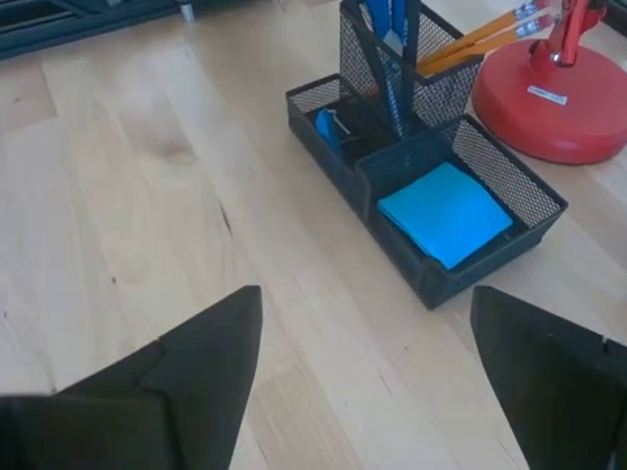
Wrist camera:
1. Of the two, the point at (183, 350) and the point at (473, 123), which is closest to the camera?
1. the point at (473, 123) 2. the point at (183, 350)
2
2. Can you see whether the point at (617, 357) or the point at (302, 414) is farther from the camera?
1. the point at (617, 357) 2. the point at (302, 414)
2
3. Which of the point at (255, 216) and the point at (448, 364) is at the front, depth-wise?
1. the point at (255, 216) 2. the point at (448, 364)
2
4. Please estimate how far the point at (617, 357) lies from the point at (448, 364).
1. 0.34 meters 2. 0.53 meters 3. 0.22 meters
3
